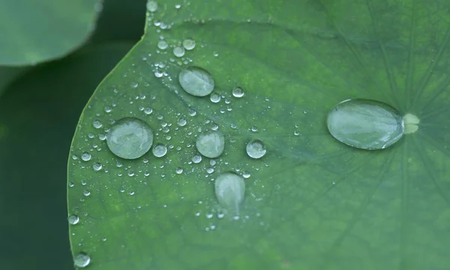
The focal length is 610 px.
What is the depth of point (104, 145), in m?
0.199
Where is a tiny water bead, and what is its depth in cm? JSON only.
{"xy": [365, 124], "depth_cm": 20.3}
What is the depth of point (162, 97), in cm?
20.5
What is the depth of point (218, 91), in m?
0.208
